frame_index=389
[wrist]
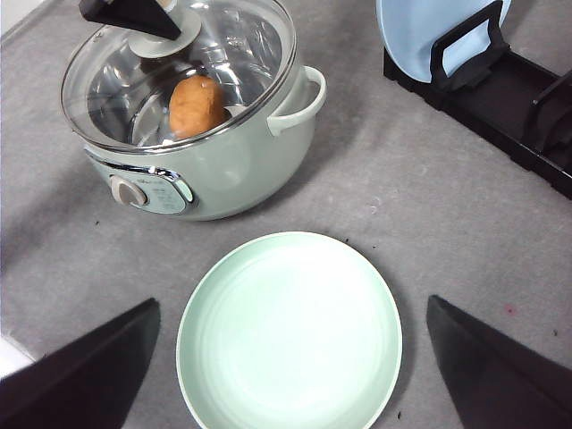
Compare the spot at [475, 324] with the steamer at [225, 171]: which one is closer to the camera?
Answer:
It's the spot at [475, 324].
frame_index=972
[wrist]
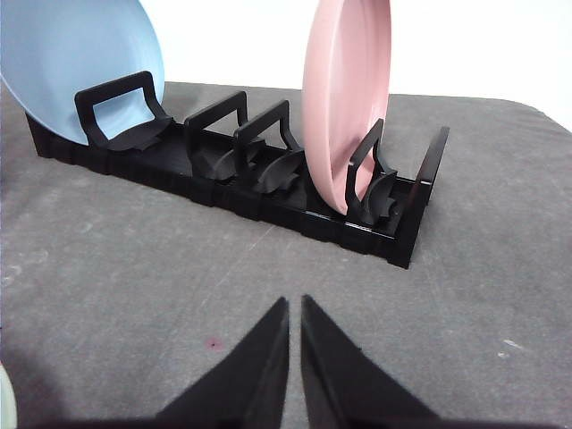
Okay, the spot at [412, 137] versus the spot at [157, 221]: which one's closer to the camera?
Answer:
It looks like the spot at [157, 221] is nearer.
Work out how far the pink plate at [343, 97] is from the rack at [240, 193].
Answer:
0.120 metres
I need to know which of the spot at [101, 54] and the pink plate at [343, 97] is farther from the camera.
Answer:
the spot at [101, 54]
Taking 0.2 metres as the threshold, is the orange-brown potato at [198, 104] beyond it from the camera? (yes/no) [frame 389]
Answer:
yes
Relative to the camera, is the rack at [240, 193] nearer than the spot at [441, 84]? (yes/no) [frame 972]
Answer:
yes
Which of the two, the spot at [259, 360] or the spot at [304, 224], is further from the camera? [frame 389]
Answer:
The spot at [304, 224], I'd say.
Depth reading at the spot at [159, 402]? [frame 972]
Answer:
Roughly 0.216 metres from the viewpoint.
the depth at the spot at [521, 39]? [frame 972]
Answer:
0.645 metres.
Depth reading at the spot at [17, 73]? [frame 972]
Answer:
It's 0.363 metres away.
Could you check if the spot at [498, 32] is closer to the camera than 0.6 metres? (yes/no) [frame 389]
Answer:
yes
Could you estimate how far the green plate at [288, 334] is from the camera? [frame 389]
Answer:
Estimated at 0.373 metres.
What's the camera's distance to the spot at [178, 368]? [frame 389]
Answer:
The camera is 0.352 metres from the spot at [178, 368].
